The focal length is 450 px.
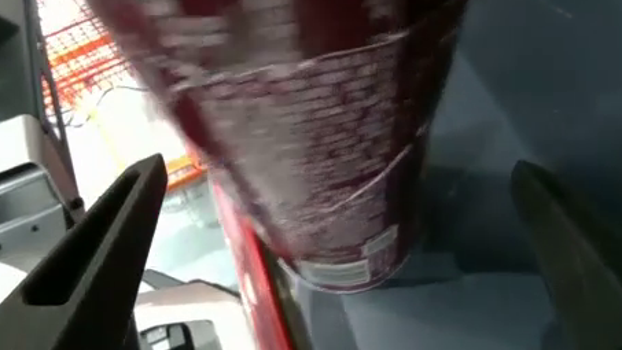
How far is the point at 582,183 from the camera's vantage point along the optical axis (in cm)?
21.5

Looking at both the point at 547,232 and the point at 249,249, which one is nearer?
the point at 547,232

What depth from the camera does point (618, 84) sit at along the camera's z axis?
23.3cm

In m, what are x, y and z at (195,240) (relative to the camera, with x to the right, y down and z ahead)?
(-0.338, 0.193, 1.318)

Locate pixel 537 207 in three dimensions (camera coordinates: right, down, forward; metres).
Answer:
(0.054, 0.008, 0.107)

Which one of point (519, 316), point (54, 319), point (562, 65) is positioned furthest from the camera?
point (562, 65)

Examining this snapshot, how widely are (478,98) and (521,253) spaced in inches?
3.32

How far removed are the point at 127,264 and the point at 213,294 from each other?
89.2cm

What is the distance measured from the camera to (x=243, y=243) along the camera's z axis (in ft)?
0.728

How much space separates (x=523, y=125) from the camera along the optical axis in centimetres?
23.0

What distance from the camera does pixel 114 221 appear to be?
0.310ft

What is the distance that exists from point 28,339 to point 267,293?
147 mm

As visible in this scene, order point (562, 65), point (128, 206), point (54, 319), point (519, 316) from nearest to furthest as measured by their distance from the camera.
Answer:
point (54, 319)
point (128, 206)
point (519, 316)
point (562, 65)

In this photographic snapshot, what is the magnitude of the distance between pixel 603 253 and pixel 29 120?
418mm

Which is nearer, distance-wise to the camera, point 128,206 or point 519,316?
point 128,206

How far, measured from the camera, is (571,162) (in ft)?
0.720

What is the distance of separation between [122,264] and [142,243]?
1.1 cm

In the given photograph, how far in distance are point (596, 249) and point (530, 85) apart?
0.175 meters

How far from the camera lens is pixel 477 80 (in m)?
0.243

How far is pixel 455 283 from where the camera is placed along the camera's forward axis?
0.202 meters

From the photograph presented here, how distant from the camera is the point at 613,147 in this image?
22.0 centimetres

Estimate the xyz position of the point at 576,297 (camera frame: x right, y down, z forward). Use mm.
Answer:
(55, 25, 93)

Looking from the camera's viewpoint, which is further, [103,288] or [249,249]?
[249,249]
